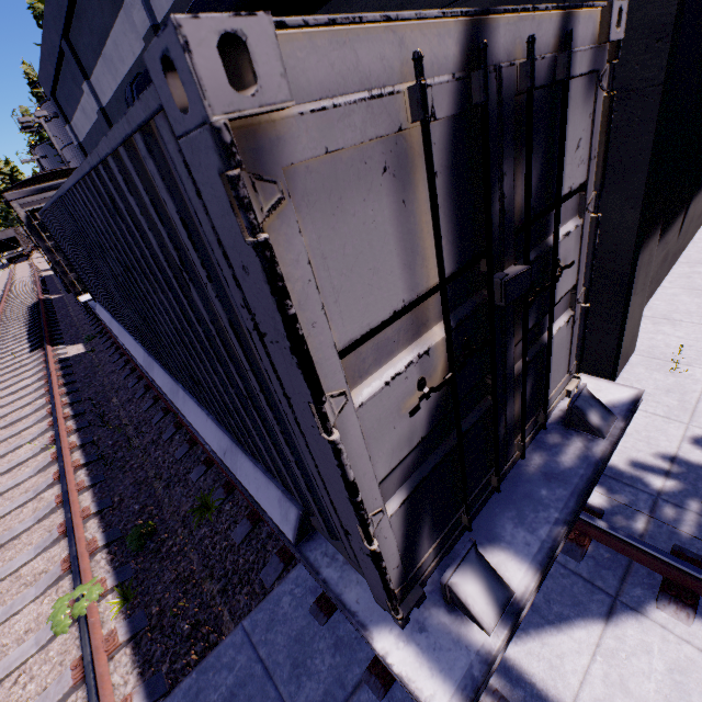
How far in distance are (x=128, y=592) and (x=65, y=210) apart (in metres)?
4.53

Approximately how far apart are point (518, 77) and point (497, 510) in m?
2.48

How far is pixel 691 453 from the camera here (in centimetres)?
396

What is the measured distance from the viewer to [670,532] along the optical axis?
11.1 ft

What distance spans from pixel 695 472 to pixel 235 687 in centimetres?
510

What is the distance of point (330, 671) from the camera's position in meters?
3.10

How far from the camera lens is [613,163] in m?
3.87

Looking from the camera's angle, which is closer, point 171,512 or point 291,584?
point 291,584

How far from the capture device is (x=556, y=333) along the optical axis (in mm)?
2648

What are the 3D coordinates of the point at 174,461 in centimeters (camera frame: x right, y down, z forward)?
(-305, 191, 609)

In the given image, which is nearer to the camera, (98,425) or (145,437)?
(145,437)

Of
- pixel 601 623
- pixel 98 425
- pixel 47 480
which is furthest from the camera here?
pixel 98 425

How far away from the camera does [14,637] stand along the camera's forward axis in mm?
4094

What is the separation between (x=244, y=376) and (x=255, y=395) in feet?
0.45

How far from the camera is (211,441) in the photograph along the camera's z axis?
3.71 m

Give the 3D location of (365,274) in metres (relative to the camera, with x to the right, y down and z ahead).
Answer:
(0.05, -0.26, 1.21)

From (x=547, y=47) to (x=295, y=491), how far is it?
2.85 m

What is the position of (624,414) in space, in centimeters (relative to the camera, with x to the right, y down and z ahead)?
(222, 51, 285)

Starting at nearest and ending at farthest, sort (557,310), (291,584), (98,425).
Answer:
(557,310), (291,584), (98,425)

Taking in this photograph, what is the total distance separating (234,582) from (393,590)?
314 cm

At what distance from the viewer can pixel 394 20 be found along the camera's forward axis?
3.29 feet

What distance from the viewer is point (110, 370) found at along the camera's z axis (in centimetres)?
1014

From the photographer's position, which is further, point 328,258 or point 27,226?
point 27,226
